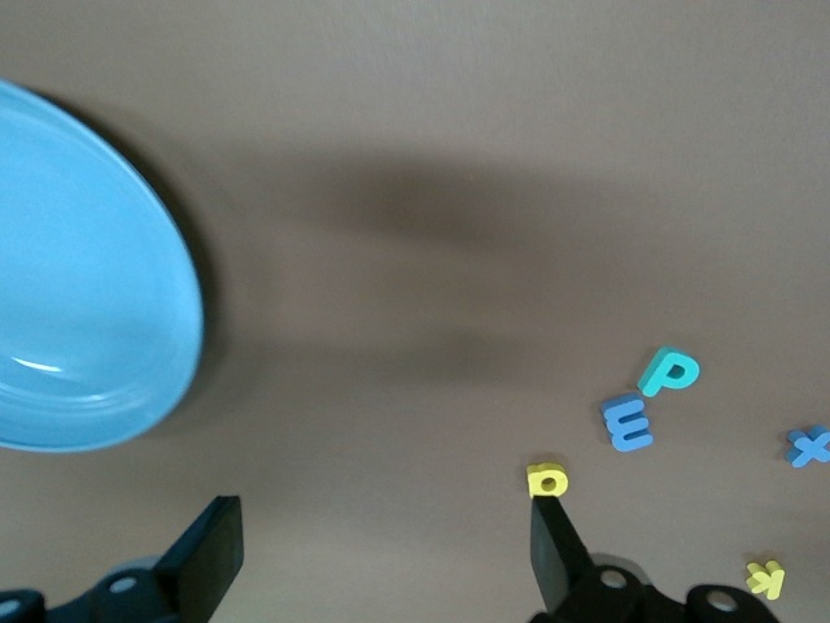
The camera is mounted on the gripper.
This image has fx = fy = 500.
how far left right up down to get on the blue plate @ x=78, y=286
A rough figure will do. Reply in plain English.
Needs 17 centimetres to the left and 7 centimetres up to point at the blue plate @ x=78, y=286.
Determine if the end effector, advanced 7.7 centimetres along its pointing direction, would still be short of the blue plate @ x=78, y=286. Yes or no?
Yes.
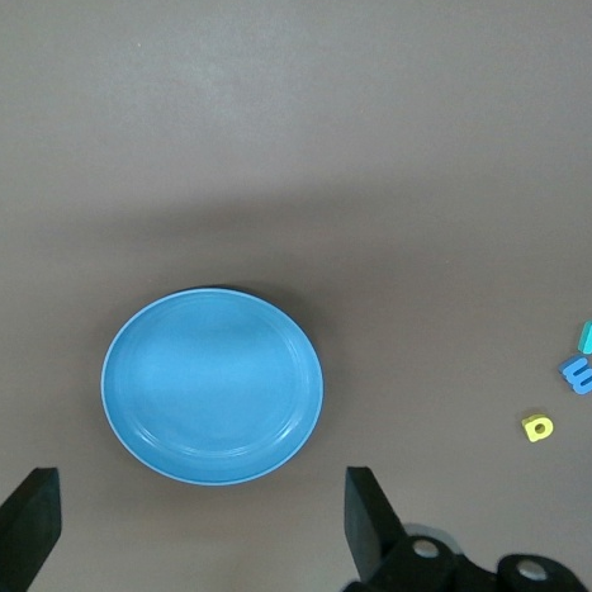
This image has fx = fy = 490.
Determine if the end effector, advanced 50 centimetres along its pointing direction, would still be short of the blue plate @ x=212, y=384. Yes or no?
No.
